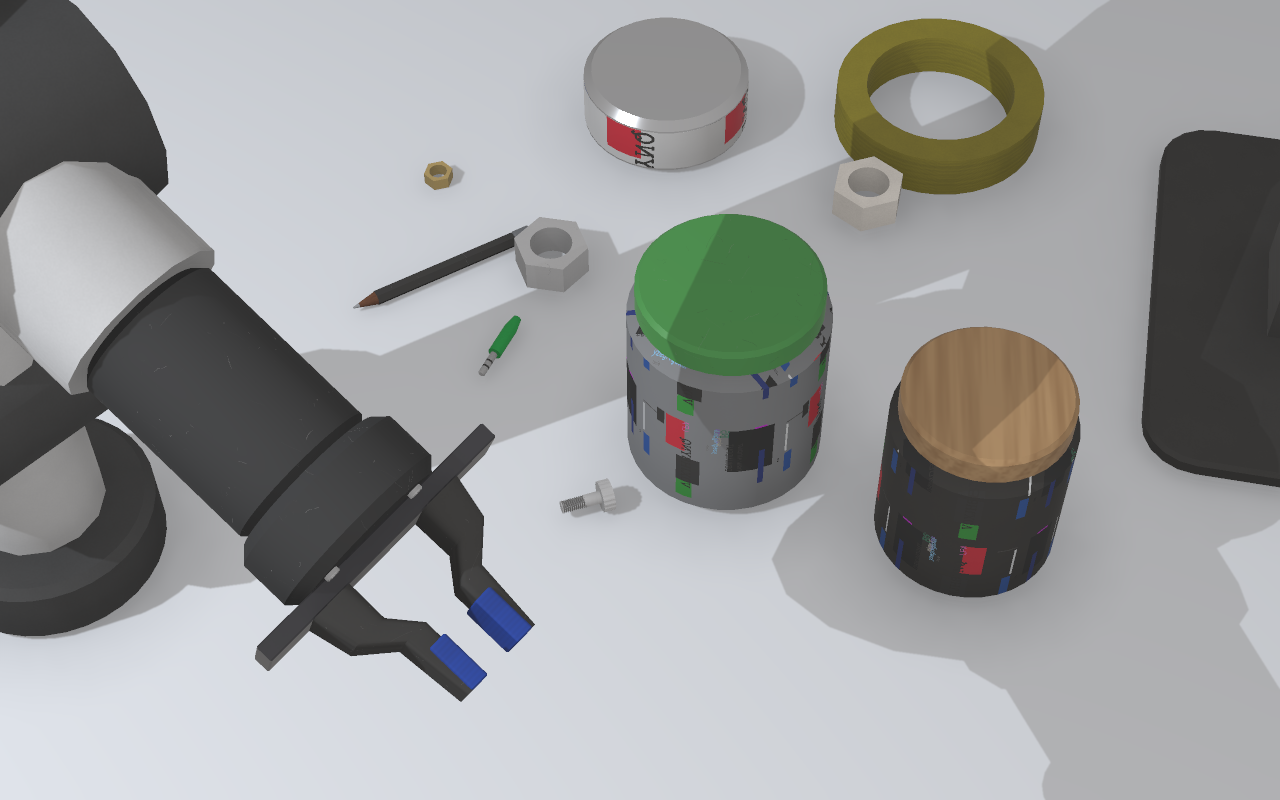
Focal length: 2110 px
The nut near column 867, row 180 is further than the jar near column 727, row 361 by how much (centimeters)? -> 20.1cm.
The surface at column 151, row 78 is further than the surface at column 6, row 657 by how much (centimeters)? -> 22.3cm.
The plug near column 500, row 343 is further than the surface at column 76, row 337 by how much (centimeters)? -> 40.9cm.
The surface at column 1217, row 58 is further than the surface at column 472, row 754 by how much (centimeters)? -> 26.0cm.
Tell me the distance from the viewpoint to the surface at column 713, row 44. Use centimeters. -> 109.2cm.
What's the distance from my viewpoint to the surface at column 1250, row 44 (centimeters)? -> 114.2cm.
